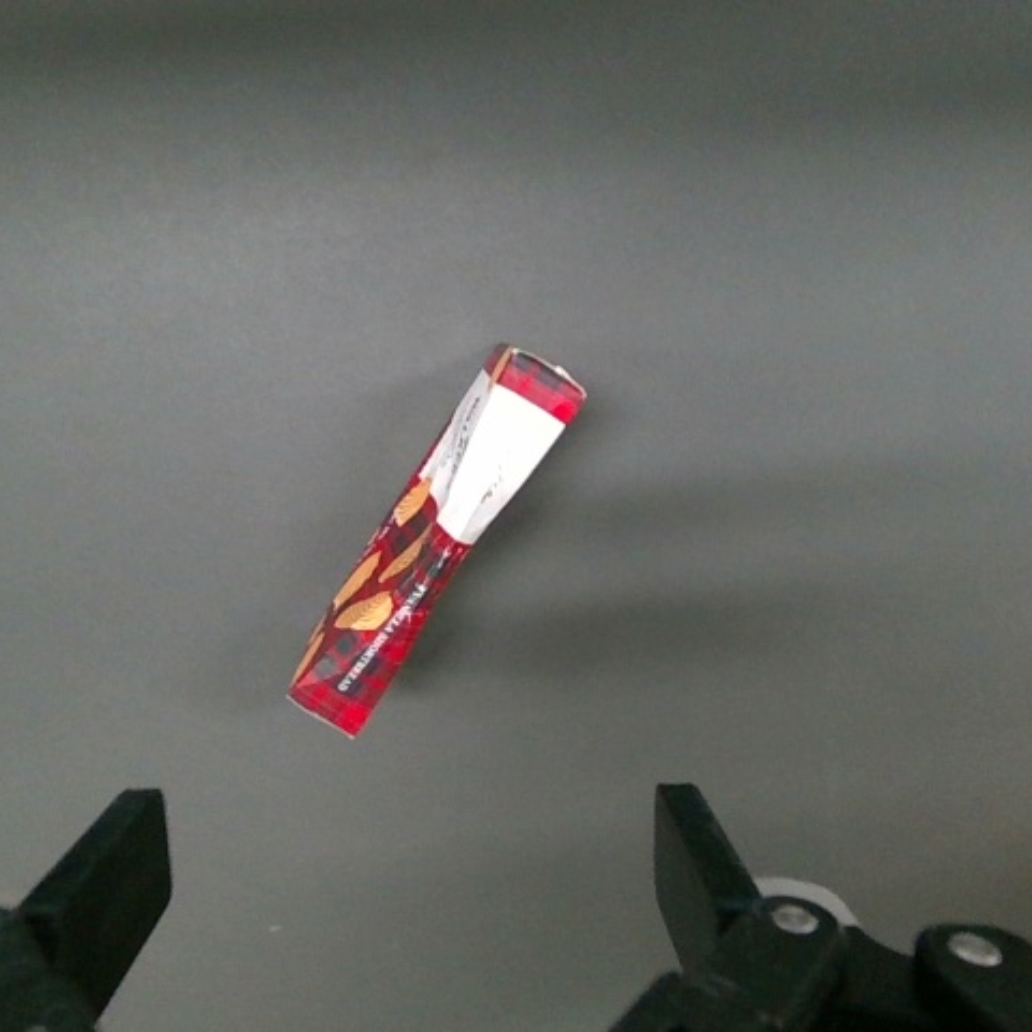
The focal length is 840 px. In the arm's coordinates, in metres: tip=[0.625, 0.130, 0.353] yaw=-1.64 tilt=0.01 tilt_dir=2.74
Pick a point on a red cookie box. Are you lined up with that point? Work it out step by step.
Red cookie box: pixel (439, 538)
Spot straight below the gripper: (439, 549)
Error right in the image ≈ 0.000 m
Error up in the image ≈ 0.004 m
Image right, in the arm's axes = (cos(yaw), sin(yaw)) = (cos(-1.64), sin(-1.64)) = (-0.069, -0.998)
Image up, in the arm's axes = (-sin(yaw), cos(yaw)) = (0.998, -0.069)
Move = error right × image right + error up × image up = 0.000 × (-0.069, -0.998) + 0.004 × (0.998, -0.069) = (0.004, 0.000) m
Target = tip + move = (0.625, 0.130) + (0.004, 0.000) = (0.629, 0.130) m
Length of the move = √(0.004² + 0.000²) = 0.004 m
Lined up (within 0.02 m)? 0.004 < 0.02, so yes
